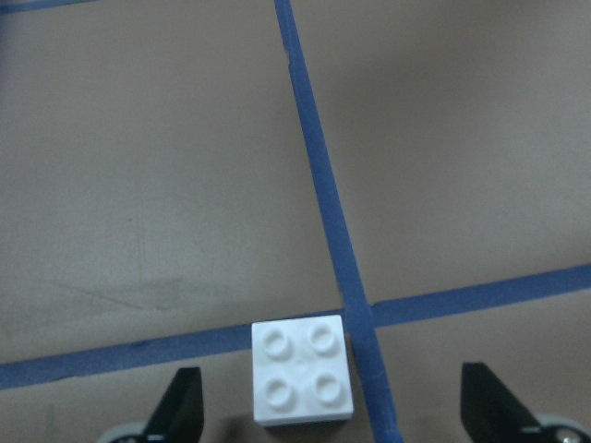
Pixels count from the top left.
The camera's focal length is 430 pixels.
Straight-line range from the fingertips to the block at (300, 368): 0.02 metres.
